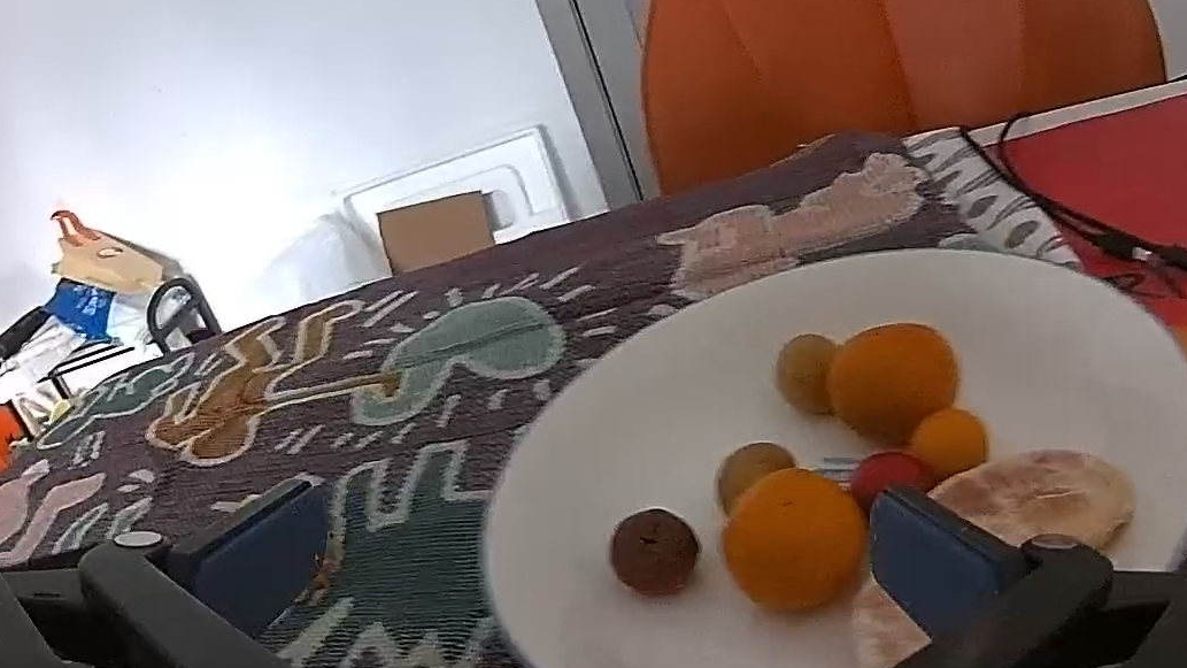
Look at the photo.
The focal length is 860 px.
> Suppose the tan peeled fruit seen at (1080, 496) got nudged directly toward the orange seen at (793, 542). Would it move to the right or left in the image? Answer in JSON.
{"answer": "left"}
> For a person facing the camera, which one is on their left, the orange seen at (793, 542) or the tan peeled fruit seen at (1080, 496)? Answer in JSON.
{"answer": "the tan peeled fruit"}
